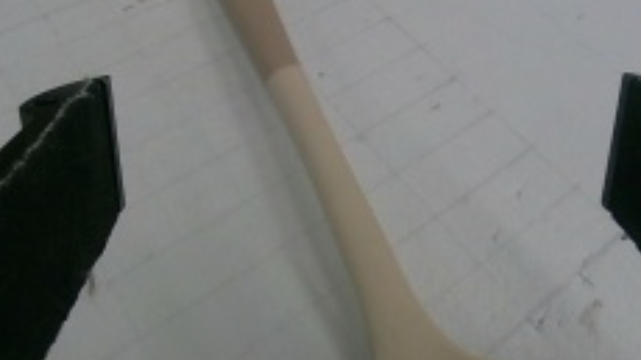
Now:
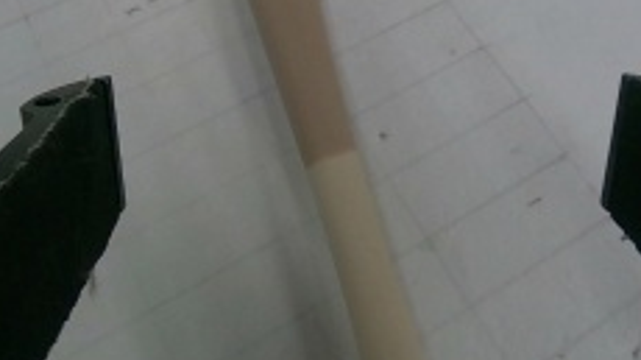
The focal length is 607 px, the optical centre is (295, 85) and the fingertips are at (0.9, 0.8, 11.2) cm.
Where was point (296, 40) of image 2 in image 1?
[253, 9]
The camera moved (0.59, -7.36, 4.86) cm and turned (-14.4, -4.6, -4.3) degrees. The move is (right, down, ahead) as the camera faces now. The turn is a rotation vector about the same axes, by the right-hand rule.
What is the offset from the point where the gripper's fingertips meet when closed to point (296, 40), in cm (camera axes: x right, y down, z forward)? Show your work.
In image 1: (253, 9)
Lens distortion: small
With the camera's turn undone = (253, 9) rotated by (14.4, 4.6, 4.3) degrees = (313, -155)
Disparity in y = -155 − 40 = -195 px
Pixels from centre = -155 − 85 = -240 px
Depth = (focal length × move down − pixels from centre × move ahead) / disparity = (607 × (-7.36) − (-240) × 4.86) / (-195) = (-4467.52 − (-1166.4)) / (-195) = -3301.12 / (-195) = 16.9 cm
Right of the camera = (x − centre x) × depth / focal length = (296 − 295) × 16.9 / 607 = 0.0 cm
Down from the camera = (y − centre y) × depth / focal length = (40 − 85) × 16.9 / 607 = -1.3 cm
Offset = (right, down, depth) − fingertips = (0.0, -1.3, 16.9) − (0.9, 0.8, 11.2) = (-0.9, -2.1, 5.7) cm
Between the fingers? no
